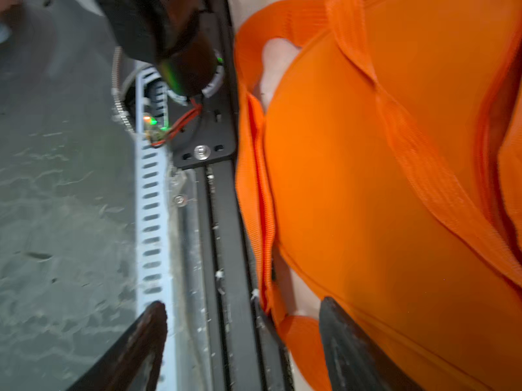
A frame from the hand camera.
Aligning the TCP with the orange fabric at 377,168 requires a shift to the right.
The gripper's vertical error to the orange fabric at 377,168, expressed in its own frame, is 0.9 inches up.
To be level with the orange fabric at 377,168, the gripper must still advance 3.8 inches.
